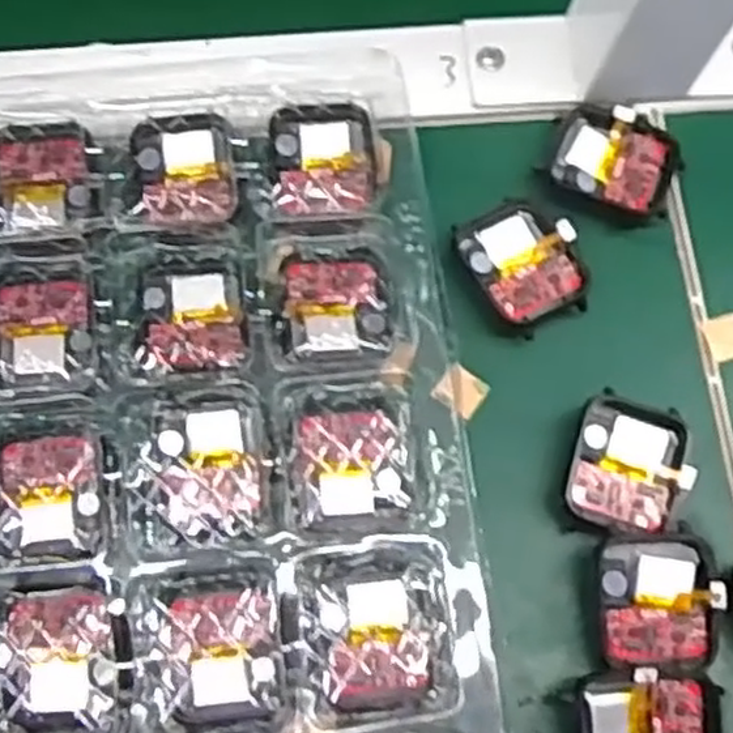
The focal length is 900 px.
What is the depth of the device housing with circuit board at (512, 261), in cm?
31.0
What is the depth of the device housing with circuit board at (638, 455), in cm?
29.2
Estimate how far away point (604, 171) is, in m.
0.316
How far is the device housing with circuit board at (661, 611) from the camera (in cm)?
27.9
